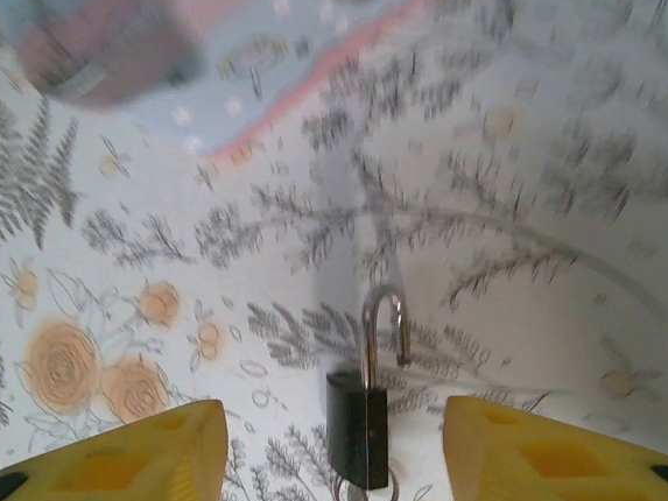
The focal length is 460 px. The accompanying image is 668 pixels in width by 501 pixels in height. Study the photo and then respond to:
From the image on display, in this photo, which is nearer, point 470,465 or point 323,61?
point 470,465

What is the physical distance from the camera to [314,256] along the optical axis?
16.7 cm

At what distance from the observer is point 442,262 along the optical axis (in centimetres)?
15.4

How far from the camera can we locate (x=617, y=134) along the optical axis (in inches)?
5.55

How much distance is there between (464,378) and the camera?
0.149 meters

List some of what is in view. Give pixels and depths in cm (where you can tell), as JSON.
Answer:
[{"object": "metal ring", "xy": [394, 499]}, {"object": "padlock", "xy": [358, 429], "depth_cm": 13.7}]

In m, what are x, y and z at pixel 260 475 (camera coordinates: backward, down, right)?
(-0.167, 0.083, -0.027)

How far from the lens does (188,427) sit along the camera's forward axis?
0.077 m

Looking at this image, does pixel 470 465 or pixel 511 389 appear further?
pixel 511 389

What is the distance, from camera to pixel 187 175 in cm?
18.5

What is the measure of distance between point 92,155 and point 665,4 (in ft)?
0.723

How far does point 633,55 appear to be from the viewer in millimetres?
141

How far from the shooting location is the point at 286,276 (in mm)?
169

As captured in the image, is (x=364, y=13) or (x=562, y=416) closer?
(x=562, y=416)

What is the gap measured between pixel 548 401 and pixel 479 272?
0.045m

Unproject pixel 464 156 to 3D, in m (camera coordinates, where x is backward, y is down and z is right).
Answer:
(-0.154, -0.032, 0.044)

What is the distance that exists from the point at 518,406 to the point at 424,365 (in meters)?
0.031

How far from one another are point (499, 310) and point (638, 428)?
0.051 metres
